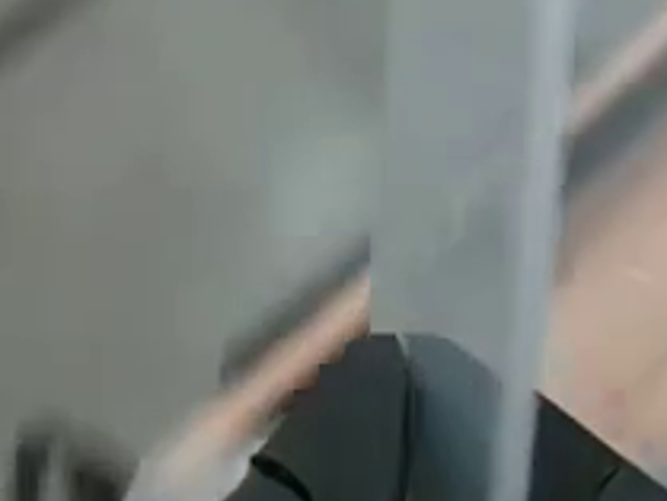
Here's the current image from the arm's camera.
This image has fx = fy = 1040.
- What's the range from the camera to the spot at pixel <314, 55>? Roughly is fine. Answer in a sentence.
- The distance from the camera to the spot at pixel <314, 55> is 184 cm.
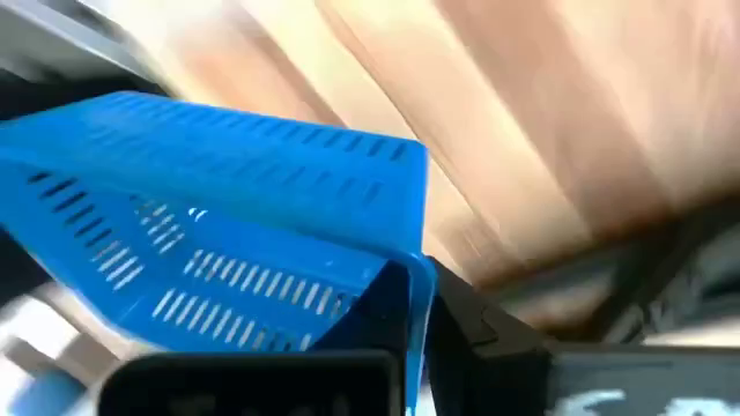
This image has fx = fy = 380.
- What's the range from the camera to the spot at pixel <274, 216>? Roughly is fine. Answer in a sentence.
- The distance from the camera to the spot at pixel <274, 216> is 9 cm.
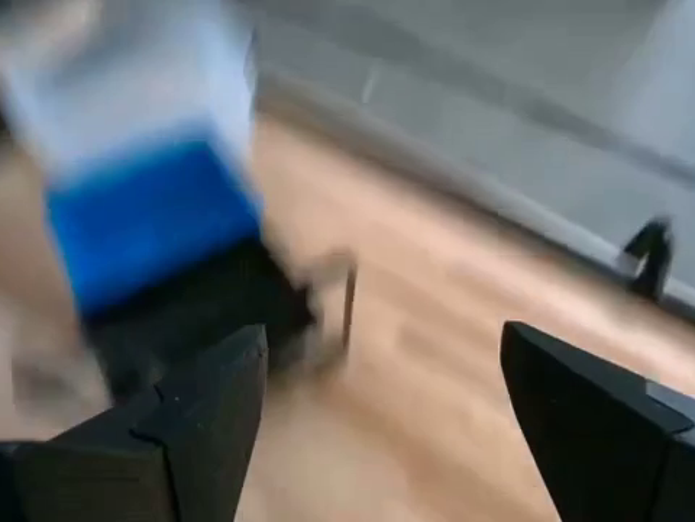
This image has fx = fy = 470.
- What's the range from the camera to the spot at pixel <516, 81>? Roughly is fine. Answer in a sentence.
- The distance from the camera to the spot at pixel <516, 81> is 214 cm.
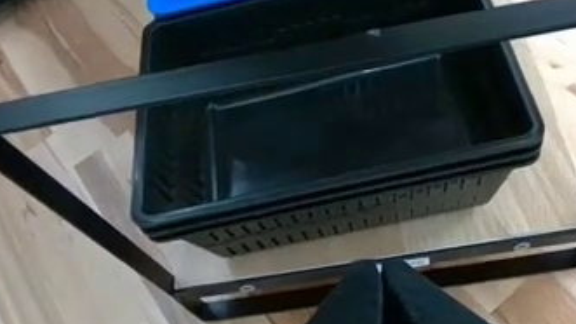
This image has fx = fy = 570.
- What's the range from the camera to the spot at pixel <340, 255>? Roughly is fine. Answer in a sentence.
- The distance from the camera to the spot at pixel <340, 255> is 26 cm.
